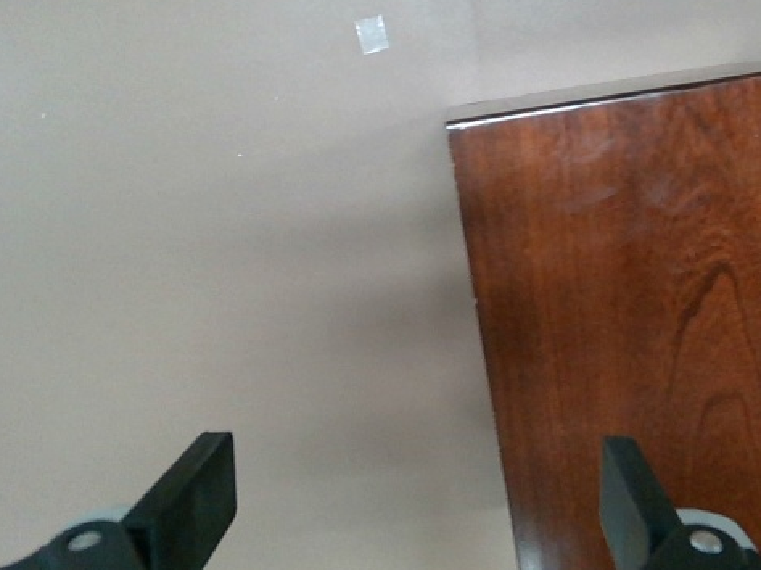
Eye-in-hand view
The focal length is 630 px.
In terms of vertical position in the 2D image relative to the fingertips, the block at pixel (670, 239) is further up.
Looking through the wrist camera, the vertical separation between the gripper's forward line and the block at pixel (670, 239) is 28 mm up.
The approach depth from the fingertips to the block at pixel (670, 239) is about 224 mm.
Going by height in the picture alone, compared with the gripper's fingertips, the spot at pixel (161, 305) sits higher.
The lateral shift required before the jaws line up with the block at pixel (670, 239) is 140 mm right.
